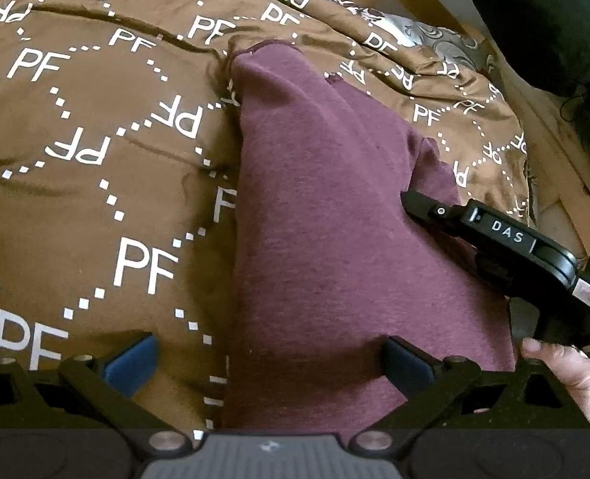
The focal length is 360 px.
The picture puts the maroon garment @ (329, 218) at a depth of sixteen centimetres.
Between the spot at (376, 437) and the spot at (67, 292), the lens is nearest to the spot at (376, 437).
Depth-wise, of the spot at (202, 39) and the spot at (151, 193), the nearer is the spot at (151, 193).
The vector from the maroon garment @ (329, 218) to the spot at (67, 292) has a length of twelve centimetres.
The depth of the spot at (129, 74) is nineteen centimetres.
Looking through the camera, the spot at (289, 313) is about fourteen centimetres away.
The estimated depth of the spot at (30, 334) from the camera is eleven centimetres.
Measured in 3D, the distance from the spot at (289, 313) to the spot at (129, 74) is eighteen centimetres.
